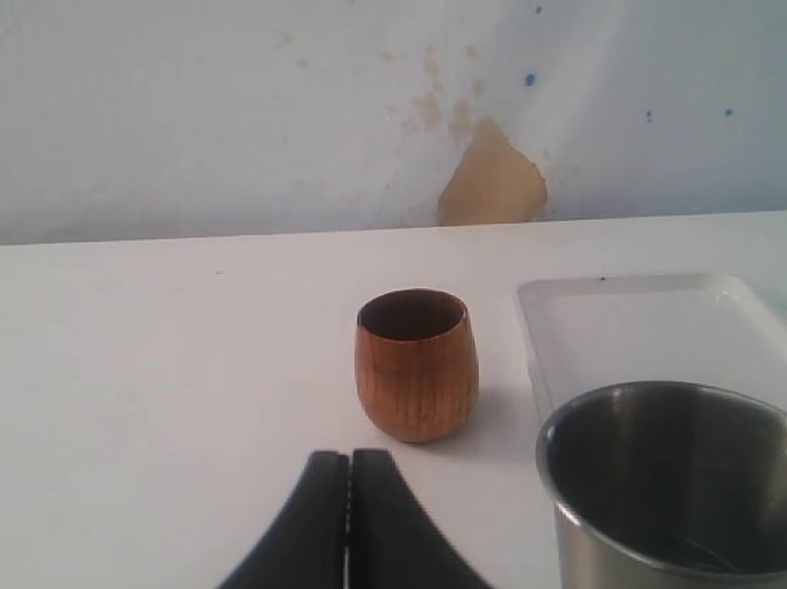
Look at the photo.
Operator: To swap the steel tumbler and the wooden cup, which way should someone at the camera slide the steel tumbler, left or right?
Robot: Left
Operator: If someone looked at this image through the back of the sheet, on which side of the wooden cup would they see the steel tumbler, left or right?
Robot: Left
